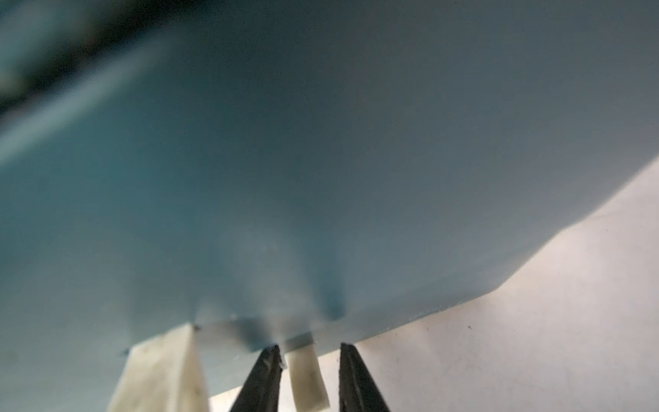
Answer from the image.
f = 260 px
> distance camera pixel 591,363
Report lengths in centimeters. Roughly is fine. Spell it out.
Eleven centimetres
> Estimate how far from the lens pixel 441,325 is. Report lengths in centimeters. Roughly is fine. Spell it out.
Thirteen centimetres
> How far does pixel 603,325 lie from the point of view of this shot? Report lengths in centimeters. Roughly is fine. Spell it out.
Twelve centimetres
> How far does the camera sit from pixel 287,353? Report lengths in centimeters. Roughly is fine. Spell it out.
Eleven centimetres
